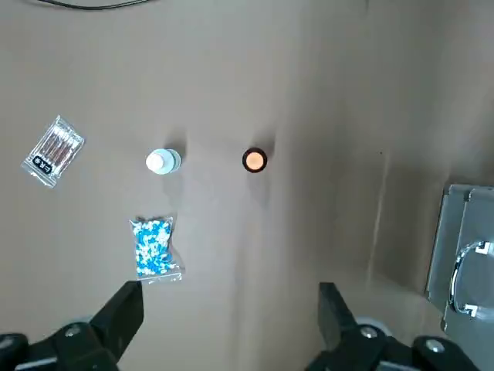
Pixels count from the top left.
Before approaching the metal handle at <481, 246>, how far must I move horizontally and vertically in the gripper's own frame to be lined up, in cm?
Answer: right 33.6 centimeters, down 6.4 centimeters
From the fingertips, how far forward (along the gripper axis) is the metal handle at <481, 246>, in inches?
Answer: 10.5 inches
